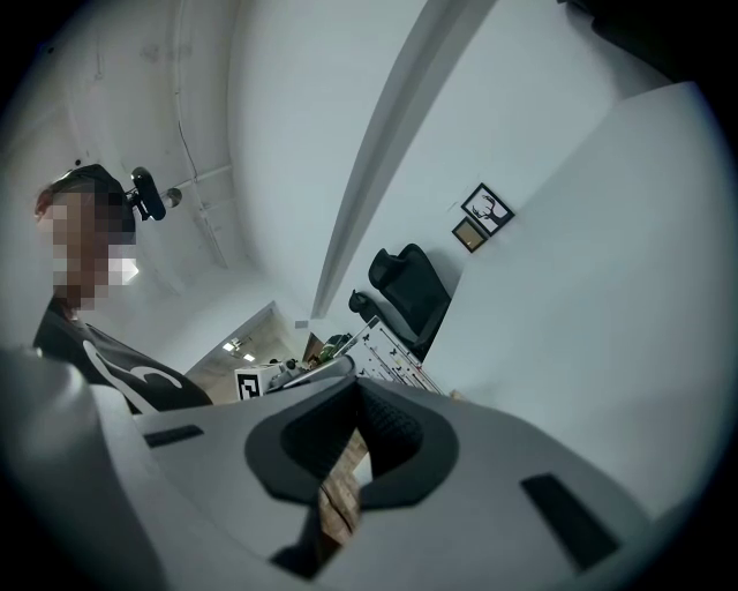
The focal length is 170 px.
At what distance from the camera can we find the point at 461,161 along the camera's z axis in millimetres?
557

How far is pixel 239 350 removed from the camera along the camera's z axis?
3.726 m

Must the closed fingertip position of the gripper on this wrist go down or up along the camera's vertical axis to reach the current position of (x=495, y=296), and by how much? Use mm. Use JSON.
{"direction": "up", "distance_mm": 54}

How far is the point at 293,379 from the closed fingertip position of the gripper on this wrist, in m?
0.170

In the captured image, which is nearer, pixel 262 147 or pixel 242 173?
pixel 262 147

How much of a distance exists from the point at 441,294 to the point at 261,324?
4442 millimetres

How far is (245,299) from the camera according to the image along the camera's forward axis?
7.586 feet

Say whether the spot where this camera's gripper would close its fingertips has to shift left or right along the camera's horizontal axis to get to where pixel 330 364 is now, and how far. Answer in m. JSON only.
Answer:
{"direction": "left", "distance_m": 0.042}

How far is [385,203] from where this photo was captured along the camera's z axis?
896 mm

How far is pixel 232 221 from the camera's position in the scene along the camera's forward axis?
186.1cm

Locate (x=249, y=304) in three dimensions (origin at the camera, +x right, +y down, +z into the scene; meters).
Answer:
(-1.739, 0.117, 2.312)

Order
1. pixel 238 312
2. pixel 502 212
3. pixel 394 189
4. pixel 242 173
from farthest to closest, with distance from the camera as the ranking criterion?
pixel 238 312
pixel 242 173
pixel 394 189
pixel 502 212

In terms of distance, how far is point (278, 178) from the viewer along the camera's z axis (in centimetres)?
105.3

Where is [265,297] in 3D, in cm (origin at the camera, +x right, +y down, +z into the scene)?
(-154.4, 1.4, 245.6)

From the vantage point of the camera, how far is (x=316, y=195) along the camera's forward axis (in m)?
0.966

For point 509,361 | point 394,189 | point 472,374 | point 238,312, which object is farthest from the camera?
point 238,312

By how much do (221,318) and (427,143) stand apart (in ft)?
9.520

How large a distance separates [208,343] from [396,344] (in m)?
2.759

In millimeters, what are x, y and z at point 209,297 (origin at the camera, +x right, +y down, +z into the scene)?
(-2348, 14, 2084)

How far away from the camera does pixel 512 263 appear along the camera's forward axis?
36.8cm

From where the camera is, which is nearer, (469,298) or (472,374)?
(472,374)

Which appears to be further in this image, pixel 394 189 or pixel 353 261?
pixel 353 261

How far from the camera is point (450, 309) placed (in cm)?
54.4

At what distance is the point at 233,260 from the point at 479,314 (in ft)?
10.428

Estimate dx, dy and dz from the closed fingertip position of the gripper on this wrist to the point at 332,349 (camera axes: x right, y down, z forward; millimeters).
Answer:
(-367, 529, 1749)

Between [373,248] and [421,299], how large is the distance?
0.471 meters

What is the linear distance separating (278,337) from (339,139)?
4.507 meters
